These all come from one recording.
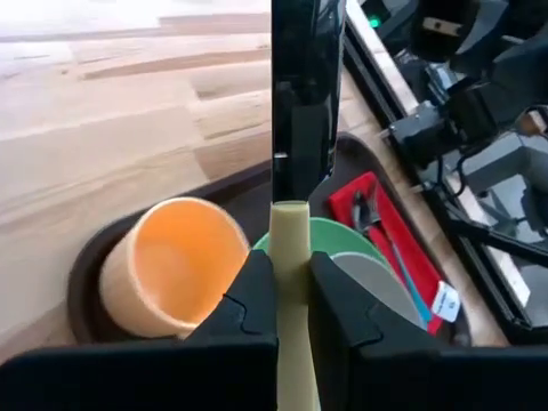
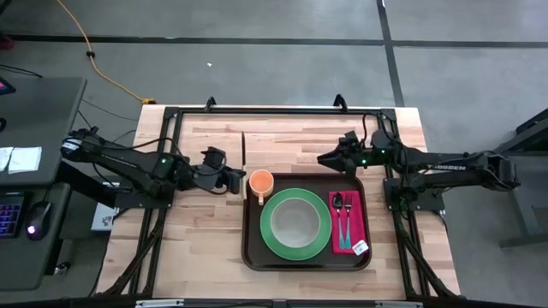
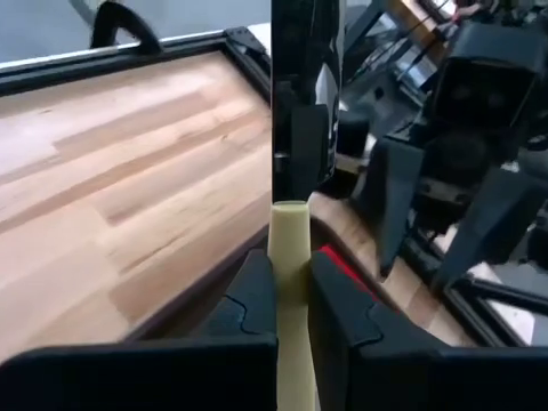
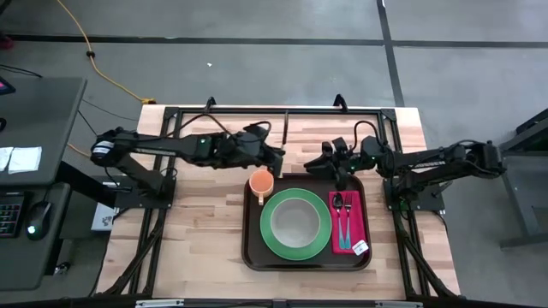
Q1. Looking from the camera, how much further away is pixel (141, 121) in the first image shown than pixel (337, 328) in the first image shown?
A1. about 0.293 meters

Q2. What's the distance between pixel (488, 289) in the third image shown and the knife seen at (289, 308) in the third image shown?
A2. about 0.529 meters

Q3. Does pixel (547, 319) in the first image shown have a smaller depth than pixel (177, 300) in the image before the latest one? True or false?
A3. false

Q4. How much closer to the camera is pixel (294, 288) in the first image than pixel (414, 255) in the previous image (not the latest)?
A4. 0.469 meters

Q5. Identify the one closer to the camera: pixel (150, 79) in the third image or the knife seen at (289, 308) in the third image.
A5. the knife seen at (289, 308) in the third image

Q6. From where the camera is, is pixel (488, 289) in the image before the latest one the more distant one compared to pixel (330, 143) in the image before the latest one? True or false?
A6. true

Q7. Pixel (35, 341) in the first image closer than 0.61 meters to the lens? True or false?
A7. true

